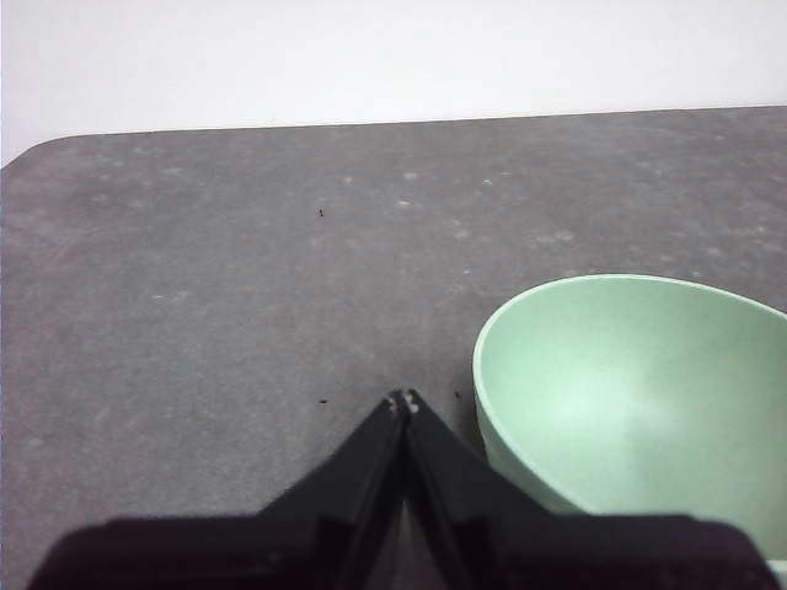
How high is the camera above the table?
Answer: 21.1 cm
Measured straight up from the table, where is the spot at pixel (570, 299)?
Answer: 6.7 cm
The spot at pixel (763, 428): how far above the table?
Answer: 3.4 cm
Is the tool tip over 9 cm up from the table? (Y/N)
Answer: Y
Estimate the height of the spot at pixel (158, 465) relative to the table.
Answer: 0.0 cm
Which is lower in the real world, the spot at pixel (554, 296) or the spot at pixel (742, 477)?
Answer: the spot at pixel (742, 477)
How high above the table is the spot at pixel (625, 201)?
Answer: 0.0 cm
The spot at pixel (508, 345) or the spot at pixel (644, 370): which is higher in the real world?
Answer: the spot at pixel (508, 345)
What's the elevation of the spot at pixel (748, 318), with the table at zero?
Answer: 6.8 cm
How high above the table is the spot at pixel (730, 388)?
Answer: 3.9 cm
